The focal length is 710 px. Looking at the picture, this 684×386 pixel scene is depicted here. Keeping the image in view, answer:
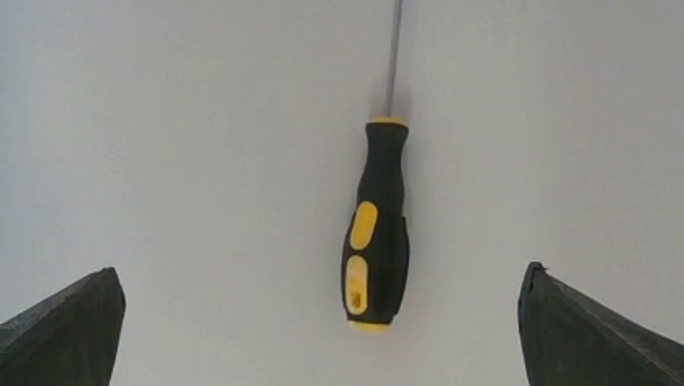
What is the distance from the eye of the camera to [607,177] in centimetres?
29.0

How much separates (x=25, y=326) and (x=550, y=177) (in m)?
0.230

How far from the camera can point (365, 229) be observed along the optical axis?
276 millimetres

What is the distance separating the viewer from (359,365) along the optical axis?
0.298 meters

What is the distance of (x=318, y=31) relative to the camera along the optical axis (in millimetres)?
299

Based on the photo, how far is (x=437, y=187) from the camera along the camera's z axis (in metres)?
0.295

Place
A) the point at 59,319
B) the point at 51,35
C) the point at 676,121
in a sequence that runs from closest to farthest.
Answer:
1. the point at 59,319
2. the point at 676,121
3. the point at 51,35

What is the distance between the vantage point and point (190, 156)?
303mm

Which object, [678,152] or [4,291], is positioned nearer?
[678,152]

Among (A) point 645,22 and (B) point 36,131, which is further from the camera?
(B) point 36,131

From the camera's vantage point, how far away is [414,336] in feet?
0.970

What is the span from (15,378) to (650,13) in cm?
27.5

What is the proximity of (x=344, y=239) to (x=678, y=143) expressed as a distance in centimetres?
14.1

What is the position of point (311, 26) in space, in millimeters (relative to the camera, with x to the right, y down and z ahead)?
(-13, -70, 299)

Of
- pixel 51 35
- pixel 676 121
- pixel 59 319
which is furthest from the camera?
pixel 51 35

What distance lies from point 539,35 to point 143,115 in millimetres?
170

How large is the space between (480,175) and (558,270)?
5.1 centimetres

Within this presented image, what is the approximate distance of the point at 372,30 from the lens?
297 mm

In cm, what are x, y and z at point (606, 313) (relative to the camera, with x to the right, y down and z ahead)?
(4.4, 2.0, 11.7)

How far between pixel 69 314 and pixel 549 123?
0.224 metres

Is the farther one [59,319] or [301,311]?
[301,311]

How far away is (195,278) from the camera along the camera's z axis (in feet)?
0.995

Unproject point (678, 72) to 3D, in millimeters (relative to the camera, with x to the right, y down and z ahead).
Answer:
(136, -48, 288)
